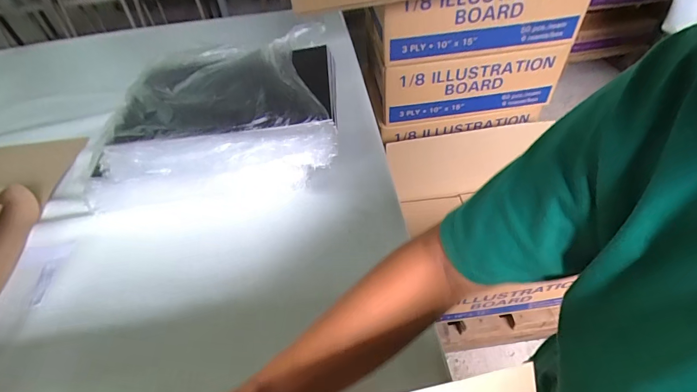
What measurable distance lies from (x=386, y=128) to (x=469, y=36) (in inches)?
13.18

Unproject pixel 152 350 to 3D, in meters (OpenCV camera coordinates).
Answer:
(-0.256, 0.202, 0.470)

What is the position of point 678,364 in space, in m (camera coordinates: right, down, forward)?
(0.157, 0.081, 0.171)

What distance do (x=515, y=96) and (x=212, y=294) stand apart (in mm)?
1000

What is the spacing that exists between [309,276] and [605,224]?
40.4cm

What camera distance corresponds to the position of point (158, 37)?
108.8cm

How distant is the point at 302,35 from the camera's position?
776 mm

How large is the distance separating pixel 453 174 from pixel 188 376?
0.98 meters

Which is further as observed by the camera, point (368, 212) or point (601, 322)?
point (368, 212)

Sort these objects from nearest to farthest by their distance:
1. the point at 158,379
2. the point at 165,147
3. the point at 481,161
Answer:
the point at 158,379 → the point at 165,147 → the point at 481,161

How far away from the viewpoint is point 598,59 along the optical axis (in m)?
2.04

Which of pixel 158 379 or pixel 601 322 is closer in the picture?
pixel 601 322

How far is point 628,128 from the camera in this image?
184 mm

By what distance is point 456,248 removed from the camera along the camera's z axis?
29.8cm

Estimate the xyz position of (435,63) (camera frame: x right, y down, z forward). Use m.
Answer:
(0.236, -0.359, 0.971)

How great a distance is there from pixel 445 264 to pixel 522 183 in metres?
0.10

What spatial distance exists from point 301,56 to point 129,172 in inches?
15.85

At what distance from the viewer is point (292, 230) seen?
0.58 metres

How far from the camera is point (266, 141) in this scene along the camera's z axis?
1.867 feet

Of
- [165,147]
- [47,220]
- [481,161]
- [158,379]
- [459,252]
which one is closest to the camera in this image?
[459,252]

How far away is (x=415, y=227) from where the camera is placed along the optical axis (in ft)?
4.31

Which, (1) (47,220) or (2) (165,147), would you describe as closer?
(2) (165,147)

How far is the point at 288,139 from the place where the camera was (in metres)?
0.57
